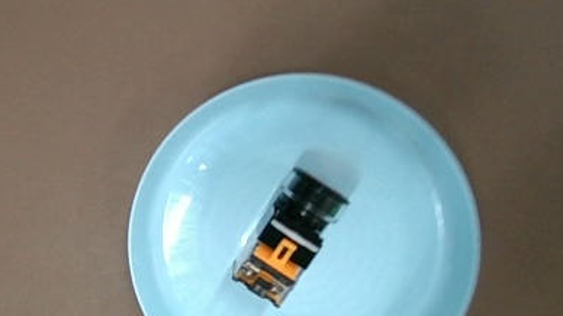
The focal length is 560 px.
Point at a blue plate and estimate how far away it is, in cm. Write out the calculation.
Location: (391, 280)
Endpoints: (138, 301), (467, 183)
Apparent span = √((467 - 138)² + (301 - 183)²) = 350 px
Real span ≈ 18.6 cm
Depth = focal length · real span / apparent span = 560 · 18.6 / 350 = 29.8 cm
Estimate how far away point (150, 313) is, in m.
0.310
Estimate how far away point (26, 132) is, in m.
0.325
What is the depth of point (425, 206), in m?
0.299
